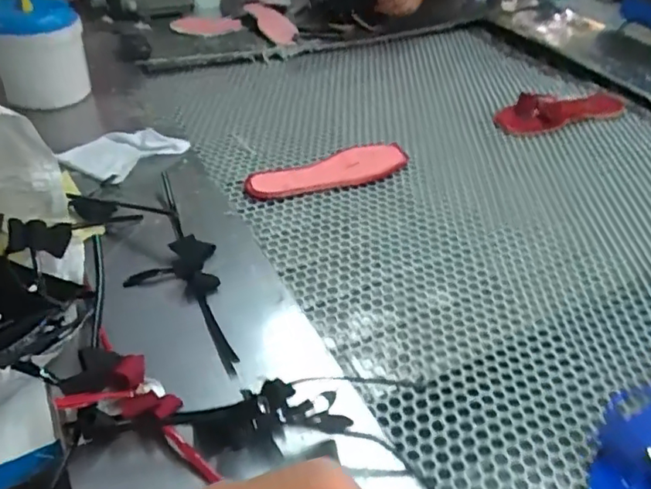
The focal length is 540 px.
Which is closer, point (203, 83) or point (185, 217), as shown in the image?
point (185, 217)

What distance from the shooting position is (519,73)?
1185 millimetres

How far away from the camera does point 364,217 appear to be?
743 mm

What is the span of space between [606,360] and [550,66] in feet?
2.679

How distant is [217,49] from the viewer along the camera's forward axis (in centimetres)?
120.6

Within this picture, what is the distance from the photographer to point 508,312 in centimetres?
62.5

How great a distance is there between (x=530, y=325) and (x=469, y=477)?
206 mm

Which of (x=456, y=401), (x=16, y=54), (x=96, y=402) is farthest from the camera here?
(x=16, y=54)

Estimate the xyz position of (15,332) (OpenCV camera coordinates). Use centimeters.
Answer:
(-27.7, 7.8, 48.3)

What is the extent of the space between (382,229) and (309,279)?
0.140 meters

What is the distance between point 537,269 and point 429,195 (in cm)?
18.5

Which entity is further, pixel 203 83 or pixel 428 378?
pixel 203 83

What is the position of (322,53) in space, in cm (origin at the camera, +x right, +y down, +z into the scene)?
(-0.6, -43.0, 122.1)

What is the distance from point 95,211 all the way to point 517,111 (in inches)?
27.95

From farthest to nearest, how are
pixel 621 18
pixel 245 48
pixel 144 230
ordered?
1. pixel 621 18
2. pixel 245 48
3. pixel 144 230

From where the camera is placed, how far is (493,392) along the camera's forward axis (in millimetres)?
540

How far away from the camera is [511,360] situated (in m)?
0.575

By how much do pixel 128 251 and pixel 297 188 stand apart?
0.841 ft

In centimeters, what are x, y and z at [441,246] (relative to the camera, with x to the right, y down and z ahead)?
(15.1, 0.3, 70.7)

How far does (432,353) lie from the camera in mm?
574

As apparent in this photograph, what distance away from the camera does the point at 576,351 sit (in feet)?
1.928

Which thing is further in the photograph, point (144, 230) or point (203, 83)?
point (203, 83)

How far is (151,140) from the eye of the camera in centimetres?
77.7
